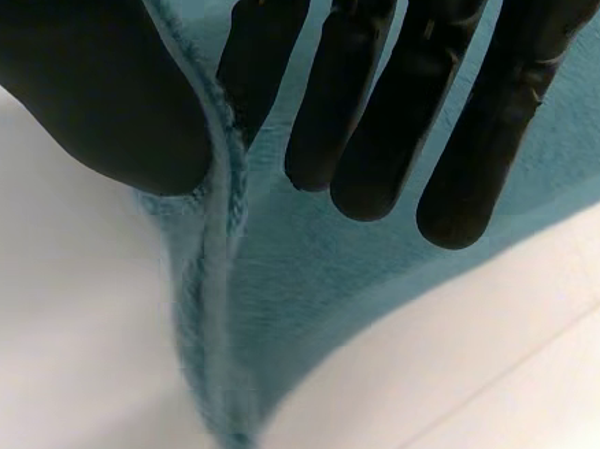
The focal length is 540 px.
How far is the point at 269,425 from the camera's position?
24.6 centimetres

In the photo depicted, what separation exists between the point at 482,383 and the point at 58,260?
21.5cm

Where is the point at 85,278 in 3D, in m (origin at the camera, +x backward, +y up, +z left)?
(-0.211, -0.021, 0.085)

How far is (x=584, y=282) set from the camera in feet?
0.993

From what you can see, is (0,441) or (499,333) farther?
(499,333)

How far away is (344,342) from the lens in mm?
255

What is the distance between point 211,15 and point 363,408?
0.197 m

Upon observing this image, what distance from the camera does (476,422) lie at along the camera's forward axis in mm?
282

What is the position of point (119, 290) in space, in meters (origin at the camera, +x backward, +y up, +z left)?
(-0.215, -0.027, 0.073)

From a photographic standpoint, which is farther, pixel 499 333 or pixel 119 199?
pixel 499 333

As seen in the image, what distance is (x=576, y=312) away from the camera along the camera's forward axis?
301 mm

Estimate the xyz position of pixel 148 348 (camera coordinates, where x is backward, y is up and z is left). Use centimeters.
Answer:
(-22.0, -5.1, 6.2)

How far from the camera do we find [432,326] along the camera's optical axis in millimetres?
267

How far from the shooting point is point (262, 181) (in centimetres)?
24.4

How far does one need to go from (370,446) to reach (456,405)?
0.166 ft

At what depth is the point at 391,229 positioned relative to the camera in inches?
10.36

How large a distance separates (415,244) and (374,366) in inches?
2.46

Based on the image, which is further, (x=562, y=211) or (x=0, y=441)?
(x=562, y=211)

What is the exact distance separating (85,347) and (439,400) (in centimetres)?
17.2

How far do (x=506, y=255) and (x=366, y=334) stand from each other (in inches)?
3.44

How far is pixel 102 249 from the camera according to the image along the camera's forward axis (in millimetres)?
213
